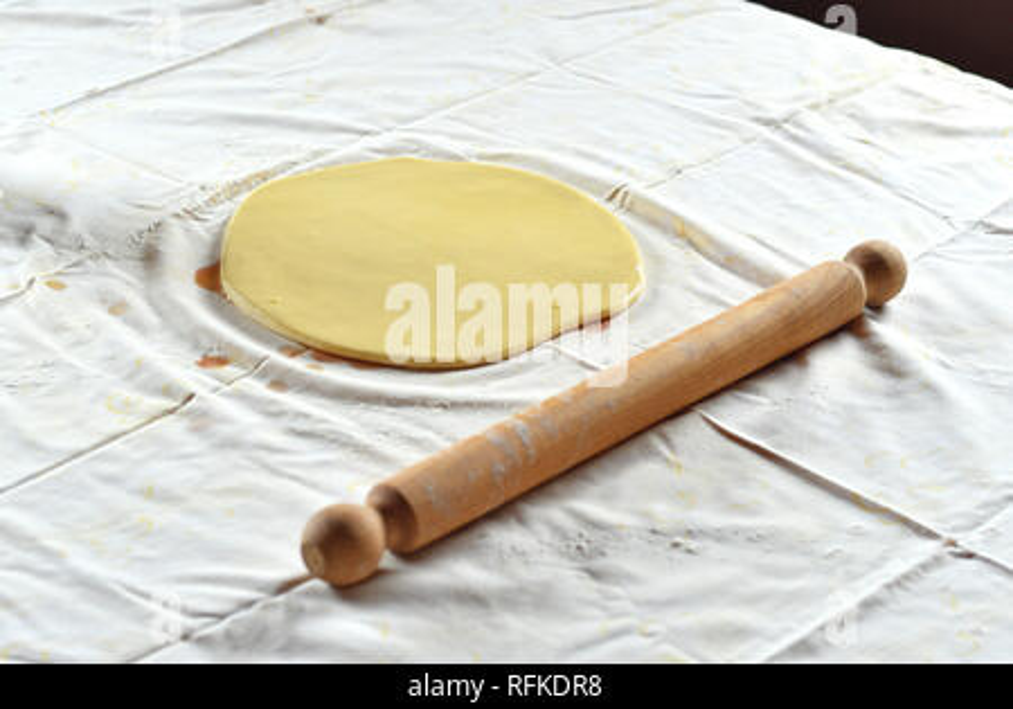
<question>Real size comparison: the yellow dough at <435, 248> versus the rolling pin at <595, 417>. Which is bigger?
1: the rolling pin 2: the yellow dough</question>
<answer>1</answer>
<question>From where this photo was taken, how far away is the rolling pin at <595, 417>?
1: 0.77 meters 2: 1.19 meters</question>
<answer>2</answer>
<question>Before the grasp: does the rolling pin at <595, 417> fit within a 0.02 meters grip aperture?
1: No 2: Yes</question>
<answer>1</answer>
